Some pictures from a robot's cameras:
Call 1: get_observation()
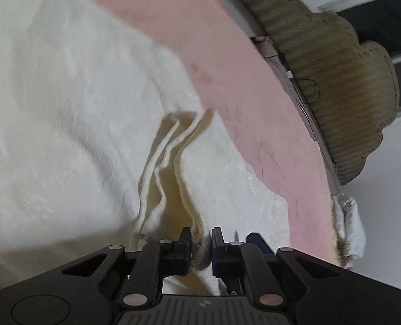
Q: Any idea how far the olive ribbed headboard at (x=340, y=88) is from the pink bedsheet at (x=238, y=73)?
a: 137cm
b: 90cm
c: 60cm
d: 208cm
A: a: 137cm
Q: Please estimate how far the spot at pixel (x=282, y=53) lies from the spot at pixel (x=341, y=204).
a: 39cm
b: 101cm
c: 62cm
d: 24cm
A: b: 101cm
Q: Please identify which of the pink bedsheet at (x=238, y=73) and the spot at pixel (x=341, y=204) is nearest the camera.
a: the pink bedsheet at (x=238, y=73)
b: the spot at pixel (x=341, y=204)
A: a: the pink bedsheet at (x=238, y=73)
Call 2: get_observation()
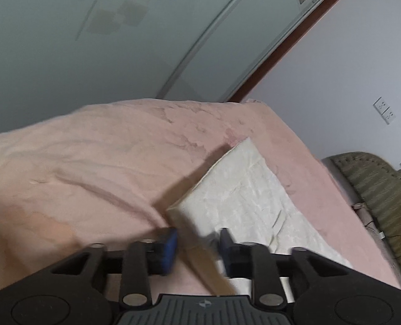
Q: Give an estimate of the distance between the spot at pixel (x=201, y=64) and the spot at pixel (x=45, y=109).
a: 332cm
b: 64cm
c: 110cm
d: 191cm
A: b: 64cm
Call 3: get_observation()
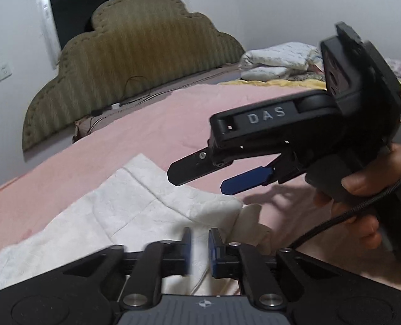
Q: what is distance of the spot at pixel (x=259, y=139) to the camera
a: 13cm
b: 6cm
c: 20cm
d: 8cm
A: a: 13cm
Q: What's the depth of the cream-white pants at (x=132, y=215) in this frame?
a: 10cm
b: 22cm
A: b: 22cm
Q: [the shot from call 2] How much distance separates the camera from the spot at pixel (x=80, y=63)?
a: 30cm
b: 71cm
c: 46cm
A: c: 46cm
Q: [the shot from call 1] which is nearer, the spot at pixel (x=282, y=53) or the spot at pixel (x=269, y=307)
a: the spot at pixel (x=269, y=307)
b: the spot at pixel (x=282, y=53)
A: a: the spot at pixel (x=269, y=307)
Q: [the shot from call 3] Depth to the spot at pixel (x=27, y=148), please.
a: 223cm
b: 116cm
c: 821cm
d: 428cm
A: b: 116cm
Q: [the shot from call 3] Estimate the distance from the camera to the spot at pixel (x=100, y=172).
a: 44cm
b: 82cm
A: a: 44cm
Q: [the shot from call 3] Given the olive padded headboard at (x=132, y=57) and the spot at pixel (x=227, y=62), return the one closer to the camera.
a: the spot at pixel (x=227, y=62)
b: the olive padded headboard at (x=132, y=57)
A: b: the olive padded headboard at (x=132, y=57)
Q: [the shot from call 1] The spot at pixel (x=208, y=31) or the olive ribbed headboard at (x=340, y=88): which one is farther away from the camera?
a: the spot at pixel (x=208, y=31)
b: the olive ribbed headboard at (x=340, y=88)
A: b: the olive ribbed headboard at (x=340, y=88)
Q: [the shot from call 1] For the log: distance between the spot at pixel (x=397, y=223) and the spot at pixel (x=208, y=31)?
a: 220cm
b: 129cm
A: a: 220cm
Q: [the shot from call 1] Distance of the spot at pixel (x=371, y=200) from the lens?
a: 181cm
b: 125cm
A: a: 181cm
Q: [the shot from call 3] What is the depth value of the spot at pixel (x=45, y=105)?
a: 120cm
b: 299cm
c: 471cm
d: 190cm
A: a: 120cm
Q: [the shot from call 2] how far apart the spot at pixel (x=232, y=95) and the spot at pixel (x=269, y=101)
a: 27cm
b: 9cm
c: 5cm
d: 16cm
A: a: 27cm
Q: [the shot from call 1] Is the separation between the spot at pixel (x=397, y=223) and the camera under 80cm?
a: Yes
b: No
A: b: No
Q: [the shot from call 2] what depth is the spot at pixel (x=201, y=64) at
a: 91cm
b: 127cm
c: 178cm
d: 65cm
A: a: 91cm
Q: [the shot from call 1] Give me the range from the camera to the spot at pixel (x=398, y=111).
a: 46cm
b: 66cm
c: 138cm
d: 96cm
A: c: 138cm
